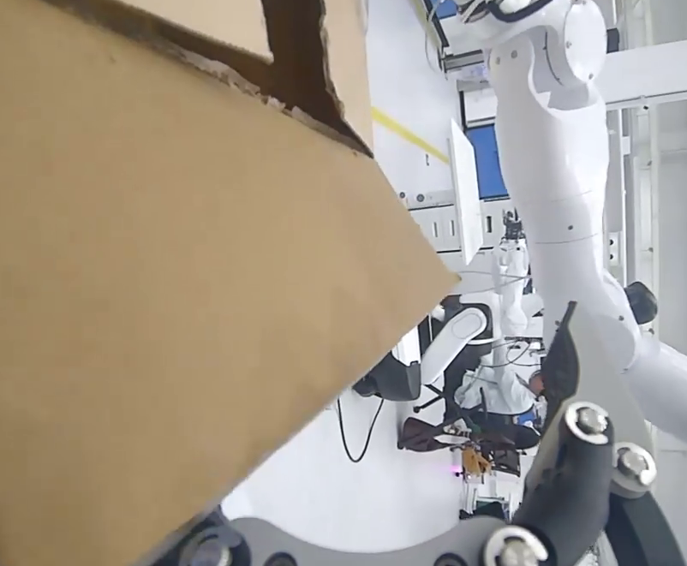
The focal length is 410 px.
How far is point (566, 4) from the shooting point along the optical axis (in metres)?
0.335

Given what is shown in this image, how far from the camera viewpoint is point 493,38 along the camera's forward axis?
0.364 metres

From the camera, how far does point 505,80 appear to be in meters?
0.393

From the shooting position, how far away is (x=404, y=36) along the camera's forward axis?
3.534 m

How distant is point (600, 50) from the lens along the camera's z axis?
1.202ft

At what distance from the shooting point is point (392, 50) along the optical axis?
3183 millimetres

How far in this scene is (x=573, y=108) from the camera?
15.22 inches

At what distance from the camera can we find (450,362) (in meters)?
2.101

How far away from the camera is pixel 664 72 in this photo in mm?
4881
